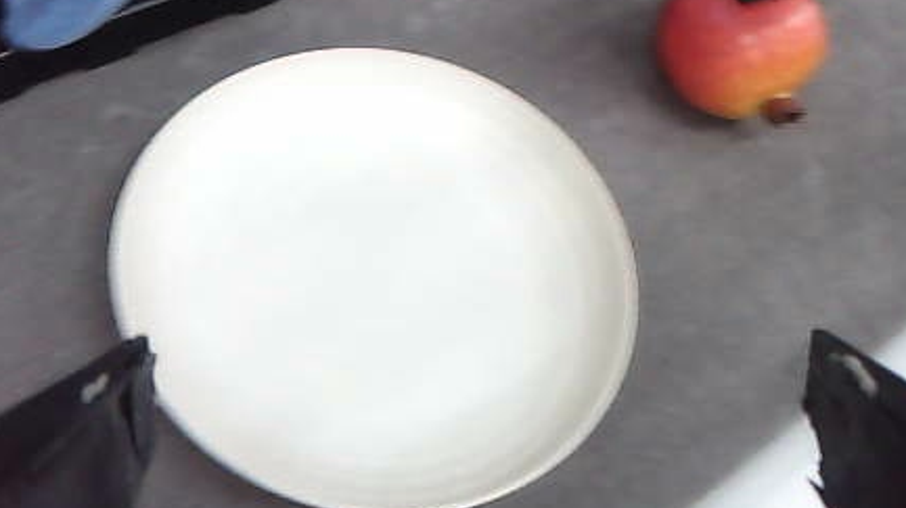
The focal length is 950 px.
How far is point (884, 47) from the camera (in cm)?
56.5
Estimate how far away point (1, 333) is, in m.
0.34
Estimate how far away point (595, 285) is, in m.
0.40
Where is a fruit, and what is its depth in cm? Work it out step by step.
Location: (737, 61)
Edge pixels: (664, 15), (812, 73)
Apparent span = √((812 - 664)² + (73 - 15)²) = 159 px
Physical span ≈ 7.6 cm
Distance = focal length × physical span / apparent span = 950 × 7.6 / 159 = 45.4 cm
